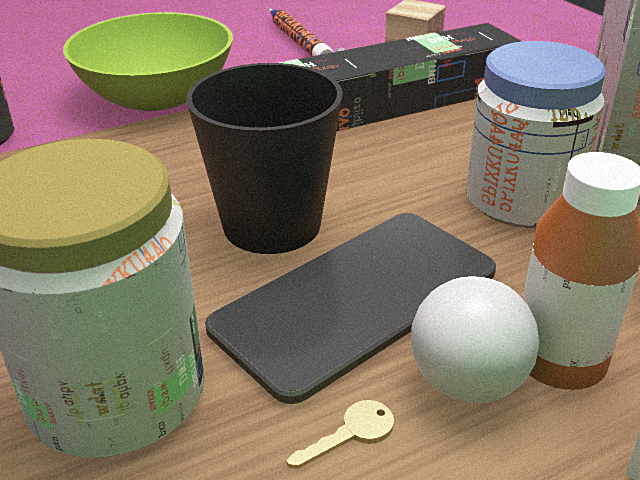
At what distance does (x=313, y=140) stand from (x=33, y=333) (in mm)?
179

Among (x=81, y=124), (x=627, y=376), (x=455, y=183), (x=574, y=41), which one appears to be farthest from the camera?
(x=574, y=41)

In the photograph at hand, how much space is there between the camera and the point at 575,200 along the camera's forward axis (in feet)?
1.02

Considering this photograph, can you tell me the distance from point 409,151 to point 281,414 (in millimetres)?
255

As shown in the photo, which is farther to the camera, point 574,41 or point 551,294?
point 574,41

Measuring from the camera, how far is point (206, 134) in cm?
39.9

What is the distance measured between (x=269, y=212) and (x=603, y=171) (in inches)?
7.15

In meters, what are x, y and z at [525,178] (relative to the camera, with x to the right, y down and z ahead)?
(0.118, -0.035, 0.437)

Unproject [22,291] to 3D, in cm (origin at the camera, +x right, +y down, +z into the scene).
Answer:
(-10.5, 1.8, 26.8)

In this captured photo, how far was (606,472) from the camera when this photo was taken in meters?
0.32

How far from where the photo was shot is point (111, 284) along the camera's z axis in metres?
0.27

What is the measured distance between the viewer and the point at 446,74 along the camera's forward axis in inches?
22.89

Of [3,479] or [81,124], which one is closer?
[3,479]

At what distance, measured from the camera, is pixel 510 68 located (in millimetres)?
424

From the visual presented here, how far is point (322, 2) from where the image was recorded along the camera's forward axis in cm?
80.2

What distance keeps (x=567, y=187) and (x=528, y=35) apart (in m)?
0.45

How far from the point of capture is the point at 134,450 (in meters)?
0.32

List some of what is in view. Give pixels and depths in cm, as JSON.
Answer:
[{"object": "cup", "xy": [267, 162], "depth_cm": 39.6}, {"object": "jar", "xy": [531, 127], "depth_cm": 41.9}]
